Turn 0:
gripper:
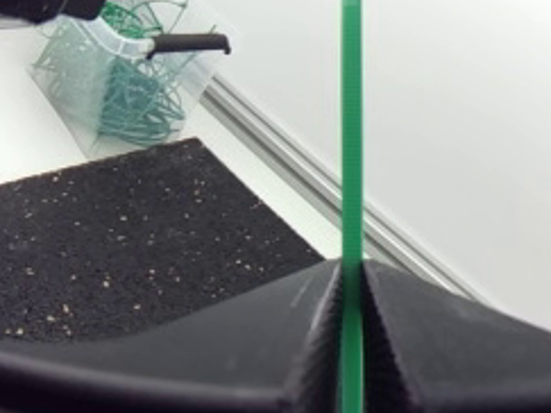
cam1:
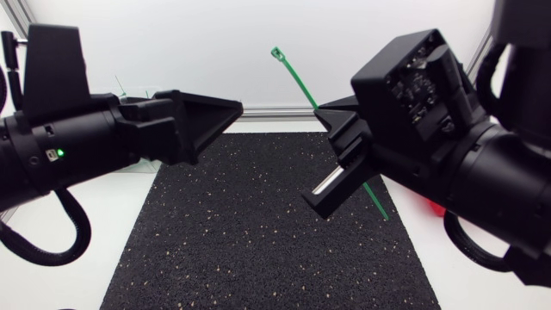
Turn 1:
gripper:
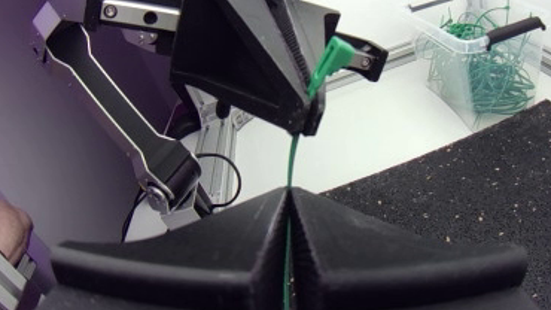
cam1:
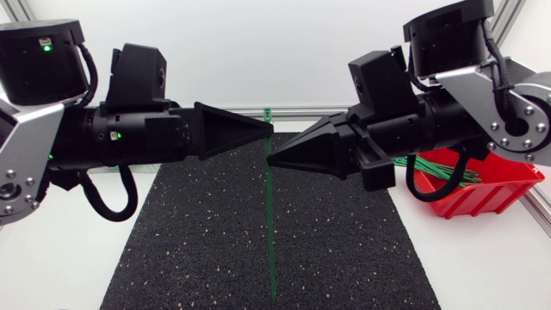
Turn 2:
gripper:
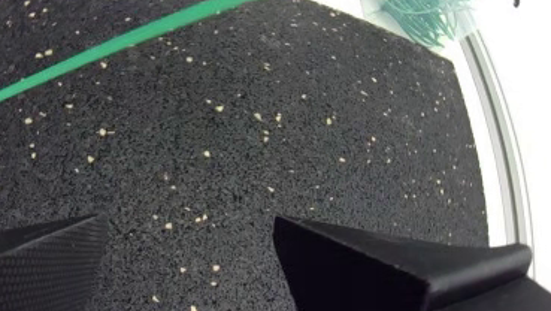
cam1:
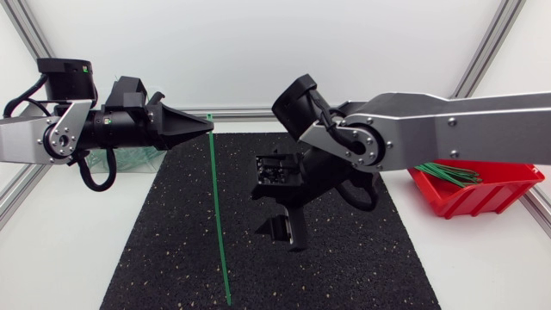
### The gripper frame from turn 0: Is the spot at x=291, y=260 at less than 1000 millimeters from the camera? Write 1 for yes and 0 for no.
1

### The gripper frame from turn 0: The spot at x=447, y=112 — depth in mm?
Around 599 millimeters.

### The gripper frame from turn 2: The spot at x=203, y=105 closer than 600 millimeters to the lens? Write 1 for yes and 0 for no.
1

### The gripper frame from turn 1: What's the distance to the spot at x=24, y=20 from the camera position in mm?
Around 1350 millimeters.

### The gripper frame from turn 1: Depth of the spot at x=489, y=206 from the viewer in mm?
Around 366 millimeters.

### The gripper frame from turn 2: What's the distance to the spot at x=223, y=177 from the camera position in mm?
Around 242 millimeters.

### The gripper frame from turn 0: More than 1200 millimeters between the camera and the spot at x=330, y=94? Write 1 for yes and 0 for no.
0

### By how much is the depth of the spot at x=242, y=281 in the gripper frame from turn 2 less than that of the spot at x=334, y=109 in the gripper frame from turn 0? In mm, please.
480 millimeters.

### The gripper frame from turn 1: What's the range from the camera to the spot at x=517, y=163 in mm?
Around 391 millimeters.

